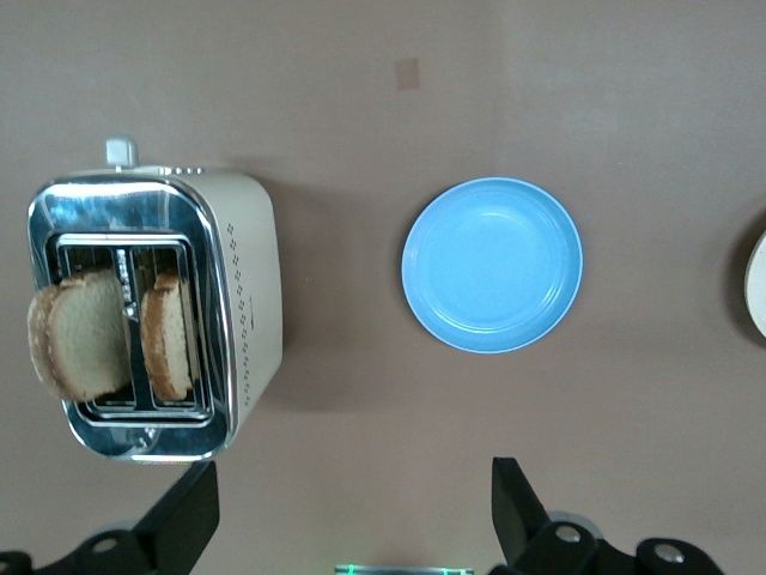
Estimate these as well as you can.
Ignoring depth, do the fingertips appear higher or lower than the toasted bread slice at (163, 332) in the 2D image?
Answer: Lower.
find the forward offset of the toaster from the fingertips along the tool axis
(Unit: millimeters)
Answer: 194 millimetres.
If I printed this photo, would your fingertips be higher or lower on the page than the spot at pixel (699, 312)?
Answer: Lower.
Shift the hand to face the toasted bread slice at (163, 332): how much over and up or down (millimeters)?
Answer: 154 millimetres to the left, then 18 millimetres up.
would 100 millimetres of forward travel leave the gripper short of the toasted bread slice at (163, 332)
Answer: Yes.
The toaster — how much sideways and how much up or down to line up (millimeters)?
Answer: 179 millimetres to the left, then 100 millimetres up.
